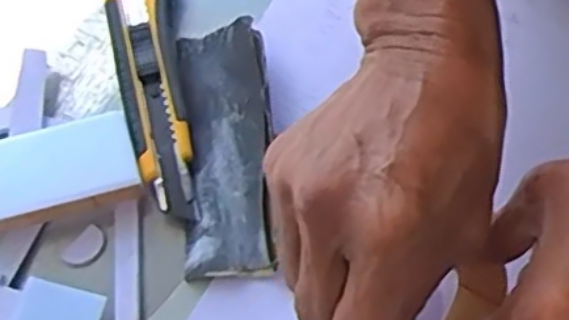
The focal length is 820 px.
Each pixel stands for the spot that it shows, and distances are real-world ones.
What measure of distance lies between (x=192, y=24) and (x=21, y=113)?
0.10 metres

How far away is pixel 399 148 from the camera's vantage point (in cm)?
27.8

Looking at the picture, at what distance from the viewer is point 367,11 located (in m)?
0.32

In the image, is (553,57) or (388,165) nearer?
(388,165)

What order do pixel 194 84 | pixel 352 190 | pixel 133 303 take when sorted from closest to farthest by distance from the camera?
1. pixel 352 190
2. pixel 133 303
3. pixel 194 84

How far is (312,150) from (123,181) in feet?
0.49

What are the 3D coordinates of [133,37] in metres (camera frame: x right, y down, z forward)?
(-0.082, -0.067, 0.448)

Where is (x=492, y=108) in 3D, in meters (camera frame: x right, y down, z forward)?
(0.075, -0.019, 0.292)

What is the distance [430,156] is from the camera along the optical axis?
0.911 feet

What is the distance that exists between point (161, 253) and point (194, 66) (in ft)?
0.35

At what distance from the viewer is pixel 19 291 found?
0.40 metres

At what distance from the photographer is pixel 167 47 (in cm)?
44.8

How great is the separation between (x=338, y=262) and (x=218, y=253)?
0.419 feet

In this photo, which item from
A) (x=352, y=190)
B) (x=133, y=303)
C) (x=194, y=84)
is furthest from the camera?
(x=194, y=84)

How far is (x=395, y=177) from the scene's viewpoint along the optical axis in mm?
273

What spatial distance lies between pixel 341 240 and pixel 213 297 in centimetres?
13.8

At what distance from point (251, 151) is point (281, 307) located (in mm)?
83

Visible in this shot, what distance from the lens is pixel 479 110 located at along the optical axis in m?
0.29

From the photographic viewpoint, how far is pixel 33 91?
44.7cm

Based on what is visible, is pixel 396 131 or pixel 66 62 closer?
pixel 396 131

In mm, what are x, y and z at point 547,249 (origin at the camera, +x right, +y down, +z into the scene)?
(95, 32, 293)

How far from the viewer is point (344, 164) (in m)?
0.28
